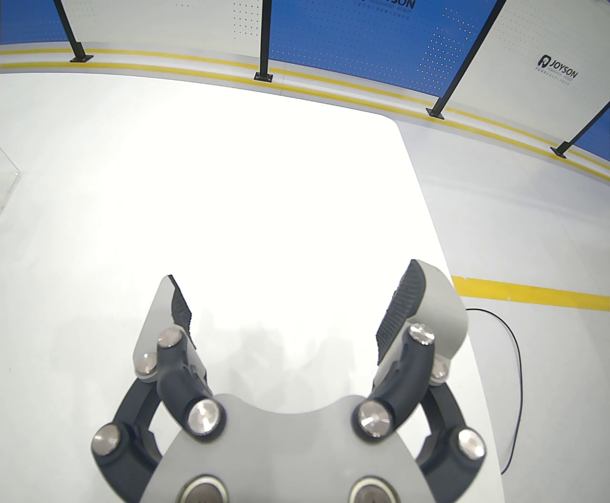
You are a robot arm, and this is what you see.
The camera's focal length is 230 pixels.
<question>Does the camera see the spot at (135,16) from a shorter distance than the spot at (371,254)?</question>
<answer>no</answer>
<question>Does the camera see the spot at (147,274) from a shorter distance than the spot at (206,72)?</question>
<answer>yes</answer>
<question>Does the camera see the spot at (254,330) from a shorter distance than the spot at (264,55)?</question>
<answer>yes</answer>
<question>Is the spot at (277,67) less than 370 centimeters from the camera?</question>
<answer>yes</answer>
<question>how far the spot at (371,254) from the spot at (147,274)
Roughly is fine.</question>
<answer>21 centimeters</answer>
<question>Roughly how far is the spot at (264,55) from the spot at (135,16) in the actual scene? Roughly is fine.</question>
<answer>79 centimeters</answer>
